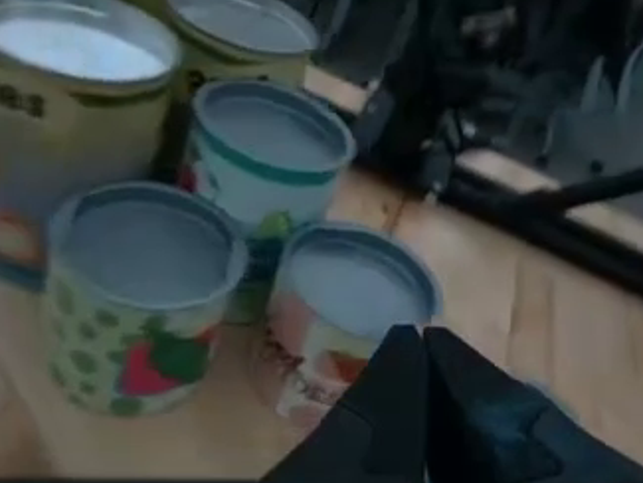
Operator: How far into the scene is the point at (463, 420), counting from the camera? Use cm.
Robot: 7.4
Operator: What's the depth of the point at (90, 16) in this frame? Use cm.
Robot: 24.3
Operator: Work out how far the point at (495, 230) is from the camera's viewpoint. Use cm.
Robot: 71.2
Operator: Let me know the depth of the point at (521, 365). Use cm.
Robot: 54.7
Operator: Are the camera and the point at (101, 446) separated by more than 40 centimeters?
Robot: No.
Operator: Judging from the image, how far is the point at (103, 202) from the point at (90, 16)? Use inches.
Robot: 2.8
